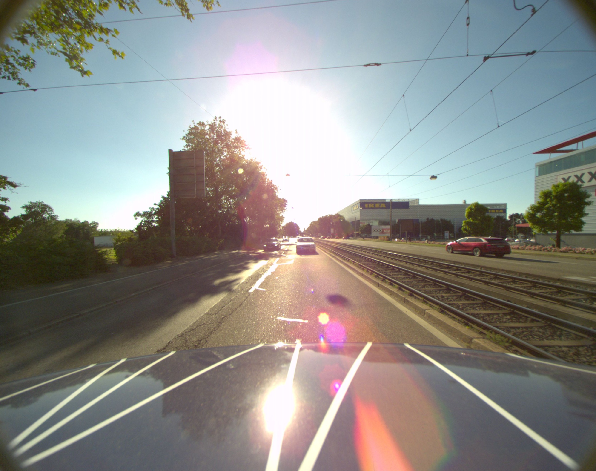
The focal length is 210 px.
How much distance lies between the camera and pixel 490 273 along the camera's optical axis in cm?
972

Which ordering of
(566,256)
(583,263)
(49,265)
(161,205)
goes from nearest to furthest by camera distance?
(49,265) < (583,263) < (566,256) < (161,205)

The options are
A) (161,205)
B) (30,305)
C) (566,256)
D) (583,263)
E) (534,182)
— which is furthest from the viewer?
(534,182)

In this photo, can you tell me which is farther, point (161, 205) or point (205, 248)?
point (161, 205)

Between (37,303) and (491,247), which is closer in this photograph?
(37,303)

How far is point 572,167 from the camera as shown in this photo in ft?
179

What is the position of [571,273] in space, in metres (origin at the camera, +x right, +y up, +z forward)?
(12.54, -1.62, 9.65)

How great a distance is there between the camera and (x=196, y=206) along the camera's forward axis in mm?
24833

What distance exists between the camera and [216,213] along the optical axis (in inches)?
1059

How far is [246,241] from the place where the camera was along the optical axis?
36.0m

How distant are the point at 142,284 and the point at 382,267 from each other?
11199 millimetres

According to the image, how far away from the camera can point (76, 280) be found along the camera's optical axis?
7.86 metres

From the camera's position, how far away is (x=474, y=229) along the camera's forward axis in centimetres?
3243

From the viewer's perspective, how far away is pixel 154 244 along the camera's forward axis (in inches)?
547

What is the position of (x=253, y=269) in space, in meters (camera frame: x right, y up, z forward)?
(-2.28, -1.60, 10.47)

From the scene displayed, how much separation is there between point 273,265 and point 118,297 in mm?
6843

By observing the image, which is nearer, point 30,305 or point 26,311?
point 26,311

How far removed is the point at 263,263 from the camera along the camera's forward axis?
1309cm

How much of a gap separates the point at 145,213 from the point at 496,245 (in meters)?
31.2

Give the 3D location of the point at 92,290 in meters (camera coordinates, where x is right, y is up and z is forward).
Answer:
(-6.70, -1.70, 6.78)

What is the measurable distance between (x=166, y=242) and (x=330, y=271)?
12.5 meters

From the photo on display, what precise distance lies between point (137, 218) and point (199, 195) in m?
10.8

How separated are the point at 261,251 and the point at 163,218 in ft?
39.6
